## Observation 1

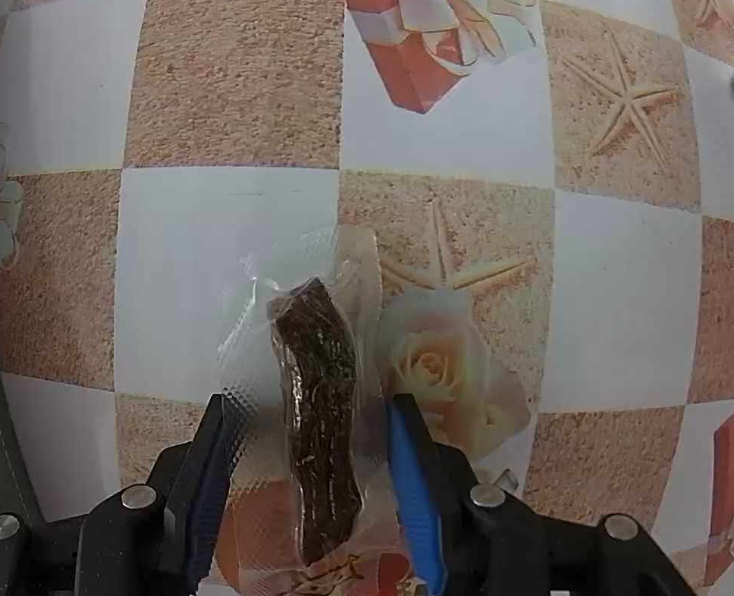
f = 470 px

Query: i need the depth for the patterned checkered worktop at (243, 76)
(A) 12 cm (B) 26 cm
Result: A
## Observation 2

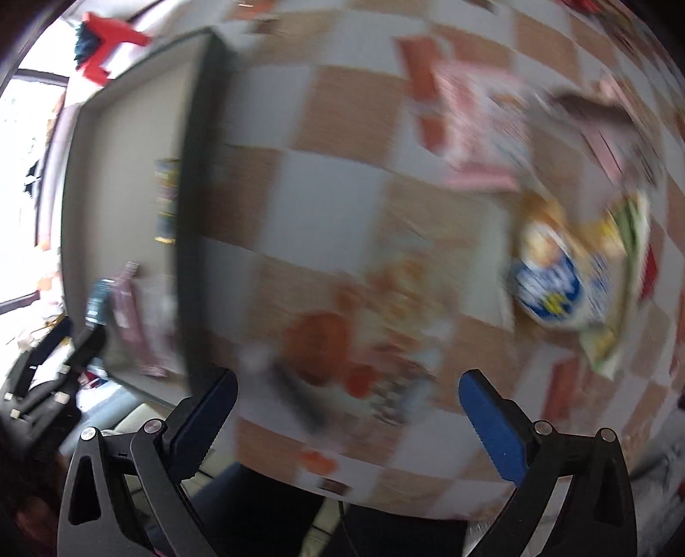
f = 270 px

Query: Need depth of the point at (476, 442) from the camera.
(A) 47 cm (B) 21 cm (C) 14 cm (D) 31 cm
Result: C
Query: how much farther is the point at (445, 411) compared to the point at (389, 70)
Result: 4 cm
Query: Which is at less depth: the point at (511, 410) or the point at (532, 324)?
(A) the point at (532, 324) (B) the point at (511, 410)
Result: B
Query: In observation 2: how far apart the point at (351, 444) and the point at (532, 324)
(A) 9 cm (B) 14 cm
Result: B
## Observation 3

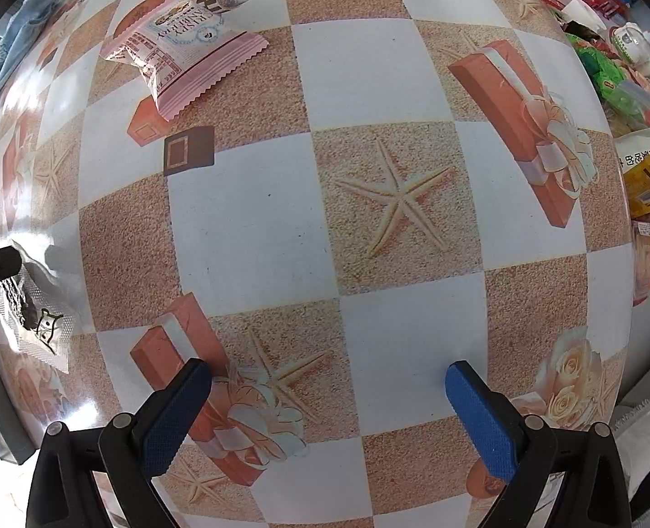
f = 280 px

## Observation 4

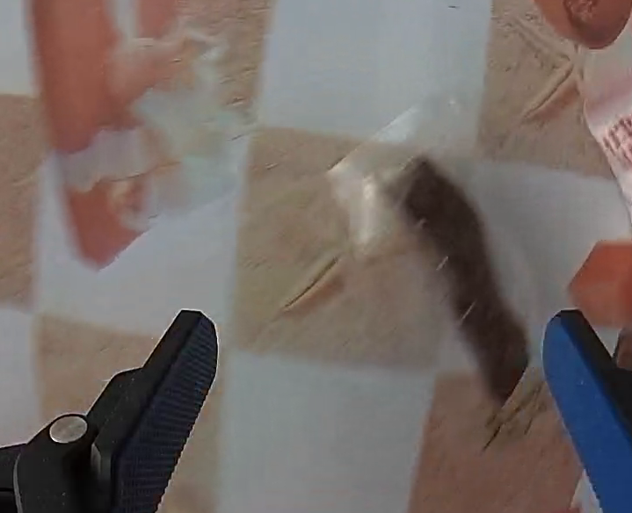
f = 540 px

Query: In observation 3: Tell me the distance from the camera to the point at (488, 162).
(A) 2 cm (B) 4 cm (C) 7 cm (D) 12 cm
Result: D
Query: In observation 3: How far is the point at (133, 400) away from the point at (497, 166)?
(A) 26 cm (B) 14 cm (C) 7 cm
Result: A
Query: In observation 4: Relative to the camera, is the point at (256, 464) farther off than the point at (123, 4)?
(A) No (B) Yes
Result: B
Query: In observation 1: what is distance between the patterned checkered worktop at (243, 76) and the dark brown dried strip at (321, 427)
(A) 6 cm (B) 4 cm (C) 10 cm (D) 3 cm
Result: C
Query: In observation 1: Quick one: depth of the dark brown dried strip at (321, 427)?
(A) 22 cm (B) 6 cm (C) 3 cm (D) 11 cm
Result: D
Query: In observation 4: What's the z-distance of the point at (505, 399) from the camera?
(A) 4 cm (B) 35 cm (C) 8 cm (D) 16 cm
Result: D
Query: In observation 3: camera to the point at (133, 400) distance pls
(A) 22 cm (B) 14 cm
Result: B
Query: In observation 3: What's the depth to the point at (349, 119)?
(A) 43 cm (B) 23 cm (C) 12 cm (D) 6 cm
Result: C
